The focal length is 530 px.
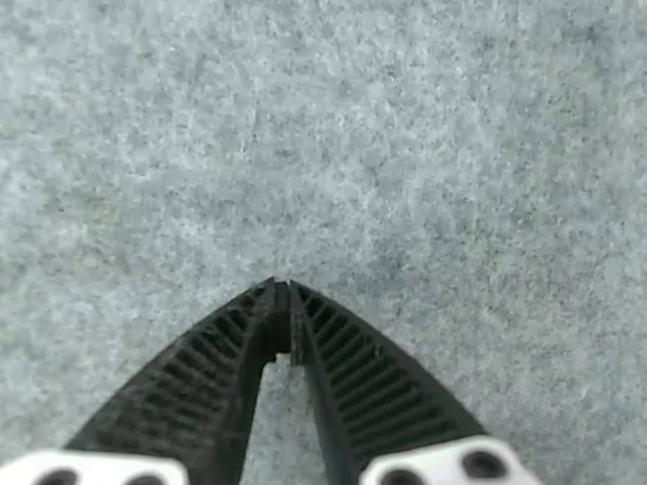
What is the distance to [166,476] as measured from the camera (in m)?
0.075

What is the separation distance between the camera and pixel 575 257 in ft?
0.483

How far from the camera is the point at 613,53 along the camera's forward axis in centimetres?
14.9

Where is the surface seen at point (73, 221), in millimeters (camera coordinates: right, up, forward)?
(-64, 5, 136)

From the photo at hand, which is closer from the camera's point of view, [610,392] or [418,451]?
[418,451]

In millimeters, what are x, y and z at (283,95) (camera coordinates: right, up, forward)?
(-11, 40, 141)

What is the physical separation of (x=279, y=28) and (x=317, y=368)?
0.091m

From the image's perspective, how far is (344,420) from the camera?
9.0 cm

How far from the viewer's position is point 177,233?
0.138 metres

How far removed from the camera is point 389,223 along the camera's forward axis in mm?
143

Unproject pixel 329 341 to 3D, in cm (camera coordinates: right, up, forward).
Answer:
(0.1, -2.0, 10.9)

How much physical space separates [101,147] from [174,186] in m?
0.021

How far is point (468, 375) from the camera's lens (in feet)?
0.474

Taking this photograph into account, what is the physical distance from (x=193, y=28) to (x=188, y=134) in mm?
28

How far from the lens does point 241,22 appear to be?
0.461 feet

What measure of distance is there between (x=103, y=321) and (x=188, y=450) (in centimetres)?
6.5

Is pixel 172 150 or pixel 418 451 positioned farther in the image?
pixel 172 150

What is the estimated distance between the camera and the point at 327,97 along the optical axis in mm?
142

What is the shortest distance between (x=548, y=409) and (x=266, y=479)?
78mm

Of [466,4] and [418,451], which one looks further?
[466,4]
